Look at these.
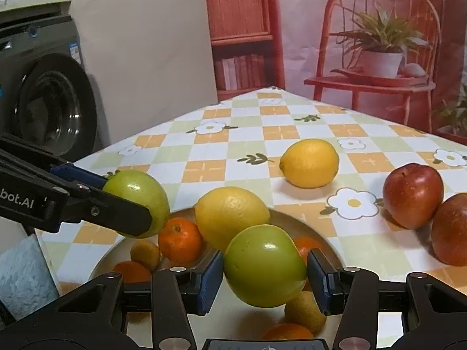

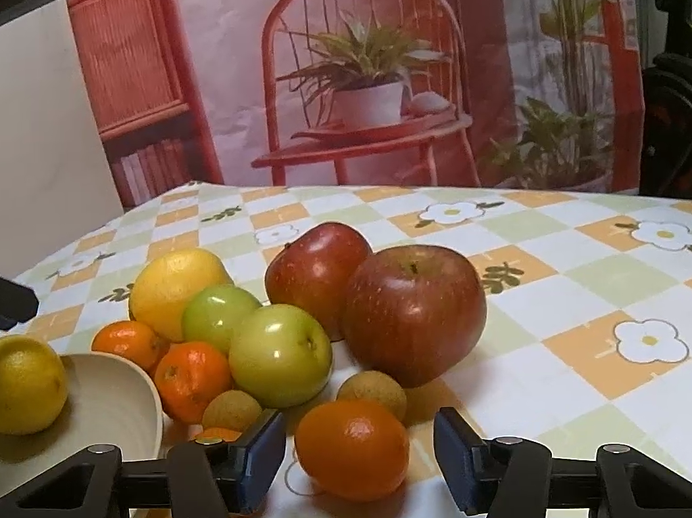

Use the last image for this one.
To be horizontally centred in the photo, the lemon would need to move right.
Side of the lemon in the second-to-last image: right.
